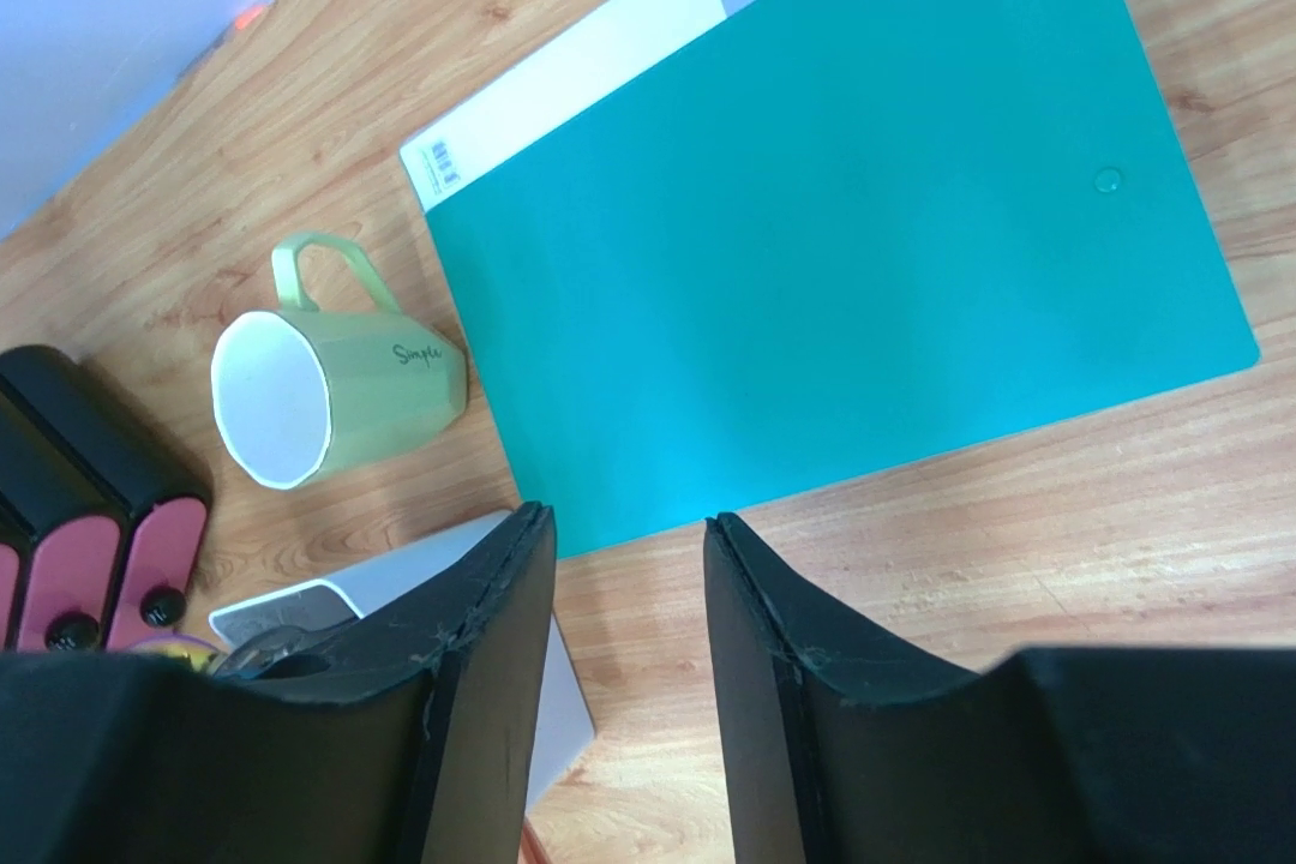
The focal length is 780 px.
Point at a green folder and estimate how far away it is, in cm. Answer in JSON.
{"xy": [826, 252], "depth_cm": 31.6}
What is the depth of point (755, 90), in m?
0.322
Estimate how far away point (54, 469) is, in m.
0.497
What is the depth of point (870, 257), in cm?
30.7
